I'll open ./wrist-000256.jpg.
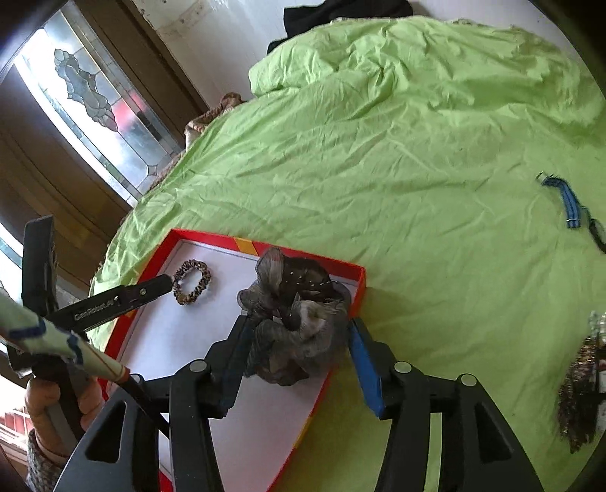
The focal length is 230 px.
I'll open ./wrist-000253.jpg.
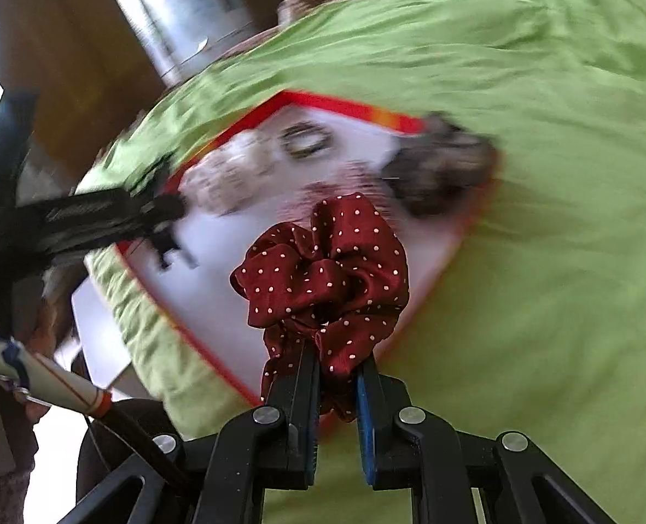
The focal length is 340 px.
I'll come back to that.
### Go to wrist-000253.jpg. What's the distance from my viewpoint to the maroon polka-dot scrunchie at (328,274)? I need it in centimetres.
11.1 centimetres.

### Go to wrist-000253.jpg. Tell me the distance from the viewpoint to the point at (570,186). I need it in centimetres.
23.1 centimetres.

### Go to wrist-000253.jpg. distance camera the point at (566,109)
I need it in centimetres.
28.2 centimetres.

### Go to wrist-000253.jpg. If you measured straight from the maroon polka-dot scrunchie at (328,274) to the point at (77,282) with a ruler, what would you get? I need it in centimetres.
119.0 centimetres.

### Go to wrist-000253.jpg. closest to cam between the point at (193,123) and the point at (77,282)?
The point at (193,123).

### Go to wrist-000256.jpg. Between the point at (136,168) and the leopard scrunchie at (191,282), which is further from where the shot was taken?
The point at (136,168).

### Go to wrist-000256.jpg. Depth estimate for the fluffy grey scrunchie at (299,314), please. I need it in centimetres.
11.7 centimetres.

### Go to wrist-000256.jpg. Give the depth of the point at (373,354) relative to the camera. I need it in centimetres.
8.5 centimetres.

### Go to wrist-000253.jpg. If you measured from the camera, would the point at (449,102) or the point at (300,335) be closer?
The point at (300,335).

